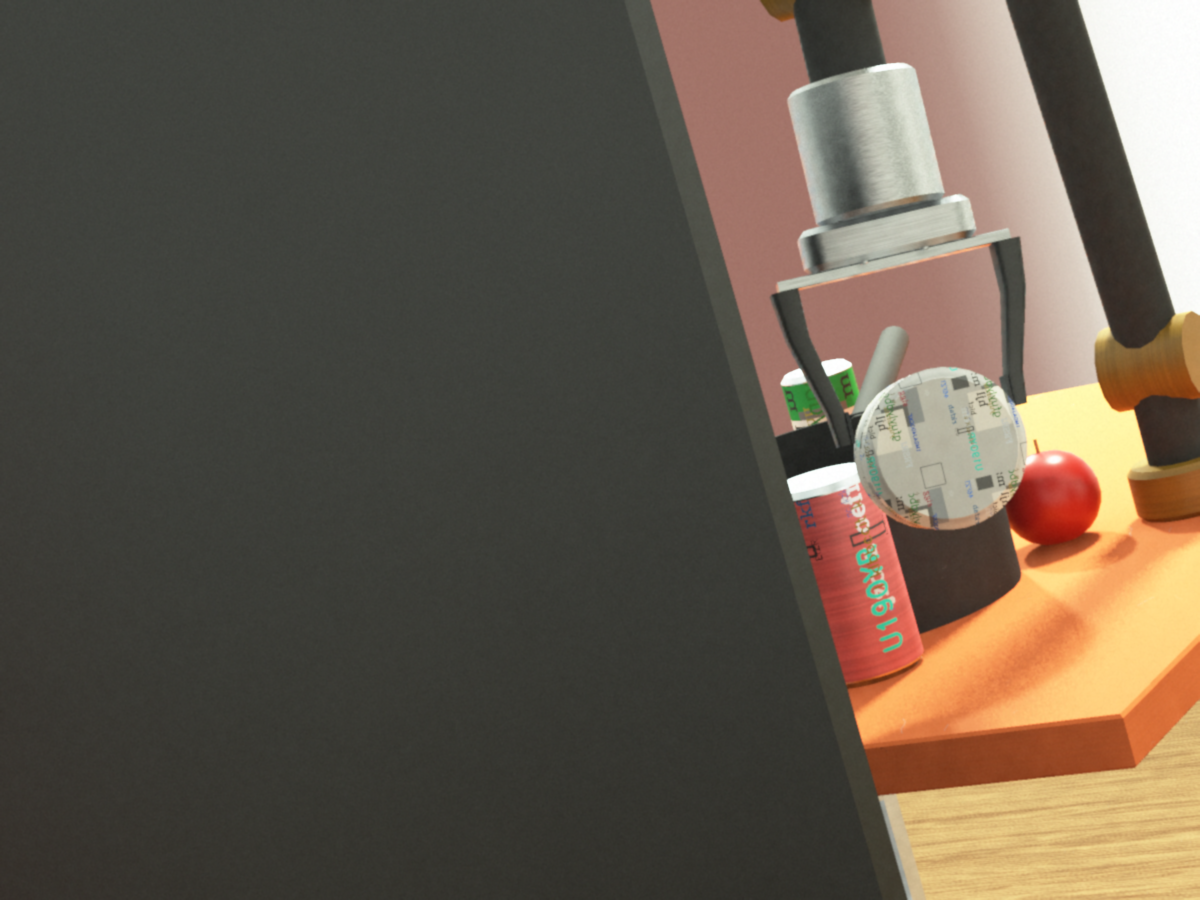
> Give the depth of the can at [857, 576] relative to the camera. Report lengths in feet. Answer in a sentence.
The range from the camera to the can at [857, 576] is 5.3 ft.
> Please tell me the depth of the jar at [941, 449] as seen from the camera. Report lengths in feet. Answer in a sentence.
The image puts the jar at [941, 449] at a depth of 4.9 ft.
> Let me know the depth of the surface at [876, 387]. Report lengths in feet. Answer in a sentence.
The surface at [876, 387] lies at roughly 6.4 ft from the camera.
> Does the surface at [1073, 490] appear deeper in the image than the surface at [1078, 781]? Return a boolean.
false
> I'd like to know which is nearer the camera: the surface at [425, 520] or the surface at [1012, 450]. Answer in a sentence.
Of the two, the surface at [425, 520] and the surface at [1012, 450], the one nearest the camera is the surface at [425, 520].
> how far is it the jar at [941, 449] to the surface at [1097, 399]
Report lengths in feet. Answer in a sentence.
Taking depth into account, the jar at [941, 449] and the surface at [1097, 399] are 2.9 ft apart.
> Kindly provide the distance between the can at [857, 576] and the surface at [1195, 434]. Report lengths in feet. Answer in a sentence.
The actual distance between the can at [857, 576] and the surface at [1195, 434] is close to 1.1 ft.
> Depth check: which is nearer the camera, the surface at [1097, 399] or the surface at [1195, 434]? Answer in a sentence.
From the camera's viewpoint, the closer of the surface at [1097, 399] and the surface at [1195, 434] is the surface at [1195, 434].
